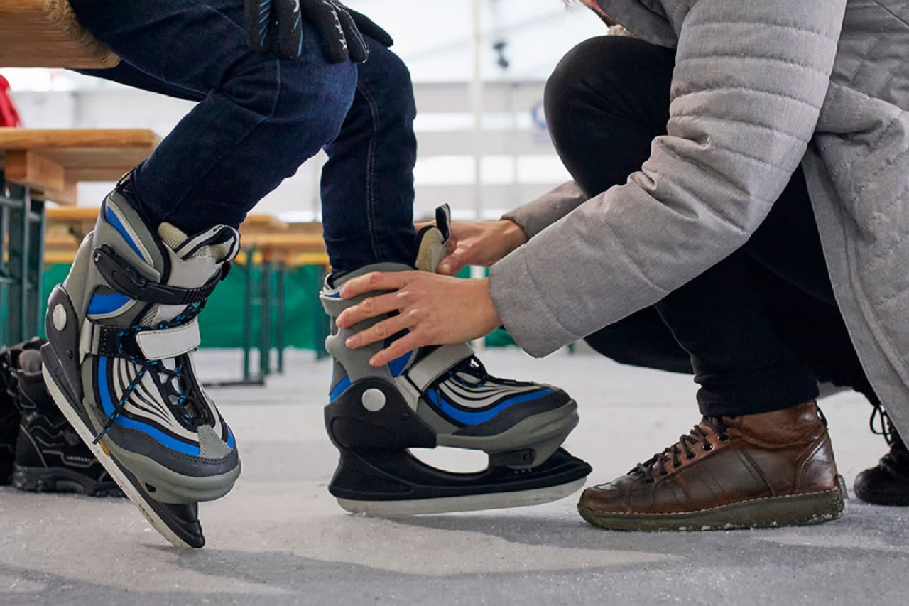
Depth reading at the spot at [135, 21]? Measure in meters. Answer: 1.2 m
If I'm looking through this camera, how far away is the brown leather sneaker at [728, 478]? Measure in meters. Answer: 1.4 m
From the viewpoint of this shot, is the ice skate at [143, 362] under 0.96 m away? Write 1 for yes and 0 for no. Answer: 0
Now find how far the spot at [890, 322] is from the ice skate at [143, 362]. Measure in meters. Answer: 0.7 m
Taking depth into account, what's the distance between the black plastic buckle at [145, 285] and the brown leather sneaker at [728, 478]? Measure in meters. Answer: 0.6 m
